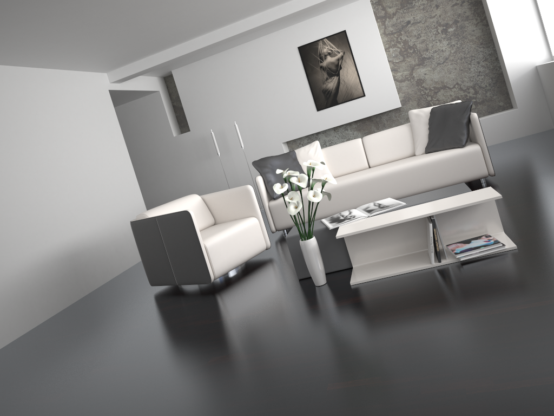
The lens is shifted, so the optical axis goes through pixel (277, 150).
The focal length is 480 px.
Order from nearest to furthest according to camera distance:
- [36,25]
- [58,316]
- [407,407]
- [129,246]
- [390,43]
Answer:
[407,407], [36,25], [58,316], [129,246], [390,43]

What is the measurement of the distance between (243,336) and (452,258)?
128 cm

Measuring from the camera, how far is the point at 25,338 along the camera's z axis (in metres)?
4.02

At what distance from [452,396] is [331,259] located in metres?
1.66

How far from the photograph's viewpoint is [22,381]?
9.85ft

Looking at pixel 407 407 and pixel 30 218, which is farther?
pixel 30 218

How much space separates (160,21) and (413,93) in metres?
3.85

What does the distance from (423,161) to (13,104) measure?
13.4 feet

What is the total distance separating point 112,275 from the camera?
546 centimetres

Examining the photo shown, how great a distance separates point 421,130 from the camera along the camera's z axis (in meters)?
4.99

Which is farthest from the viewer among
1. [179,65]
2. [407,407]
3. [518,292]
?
[179,65]

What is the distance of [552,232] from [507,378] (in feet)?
4.74

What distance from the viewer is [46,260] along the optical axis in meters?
4.64

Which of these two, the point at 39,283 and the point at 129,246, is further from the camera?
the point at 129,246

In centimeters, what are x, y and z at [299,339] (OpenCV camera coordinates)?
(11, 94, 239)

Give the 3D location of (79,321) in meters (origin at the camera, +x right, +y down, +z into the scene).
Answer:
(-1.67, 1.44, 4.03)

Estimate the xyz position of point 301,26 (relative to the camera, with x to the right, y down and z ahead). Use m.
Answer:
(0.36, -1.84, 7.06)

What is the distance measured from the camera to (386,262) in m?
3.08

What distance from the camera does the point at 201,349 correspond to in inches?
104

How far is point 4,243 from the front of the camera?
13.9 ft

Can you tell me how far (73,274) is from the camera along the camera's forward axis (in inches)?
193

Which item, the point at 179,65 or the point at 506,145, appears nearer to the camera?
the point at 506,145

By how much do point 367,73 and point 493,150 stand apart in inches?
78.6
